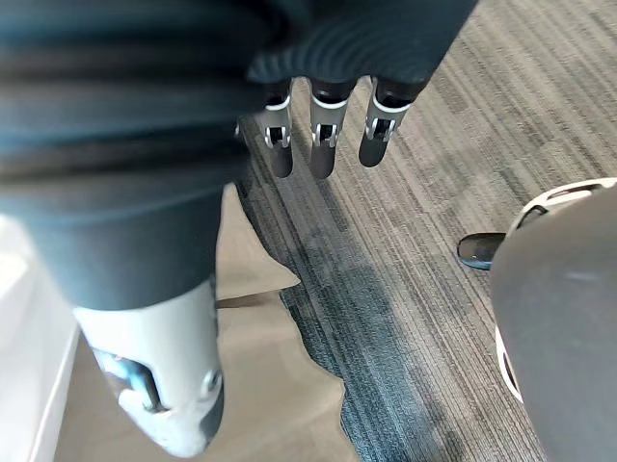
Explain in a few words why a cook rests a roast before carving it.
To keep the juices in
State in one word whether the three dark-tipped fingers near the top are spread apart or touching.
Apart
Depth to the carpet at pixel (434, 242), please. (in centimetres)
about 57.2cm
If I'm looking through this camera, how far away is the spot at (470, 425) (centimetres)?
about 51.7cm
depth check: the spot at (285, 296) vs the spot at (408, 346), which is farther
the spot at (285, 296)
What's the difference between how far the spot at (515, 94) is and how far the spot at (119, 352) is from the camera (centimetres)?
about 47.2cm
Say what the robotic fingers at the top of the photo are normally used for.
Gripping and handling objects
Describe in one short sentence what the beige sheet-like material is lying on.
The beige material is lying on the carpet.
